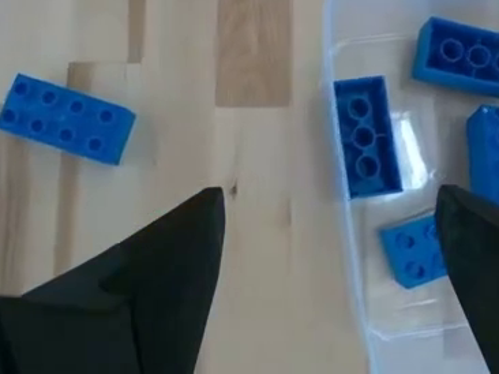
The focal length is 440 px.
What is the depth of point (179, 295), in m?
0.075
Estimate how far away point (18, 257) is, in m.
0.239
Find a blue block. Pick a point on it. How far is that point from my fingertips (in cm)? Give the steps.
Where the fingertips would meet: at (332, 205), depth ≈ 10.9 cm
Blue block: at (63, 119), depth ≈ 23.2 cm
Ahead = object depth - fingertip depth = 23.2 - 10.9 = 12.3 cm
Right of the fingertips ≈ -13.0 cm
Down from the fingertips ≈ -2.4 cm
Distance = √(ahead² + right² + down²) = √(12.3² + (-13.0)² + (-2.4)²) = 18.1 cm
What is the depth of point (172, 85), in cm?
25.9
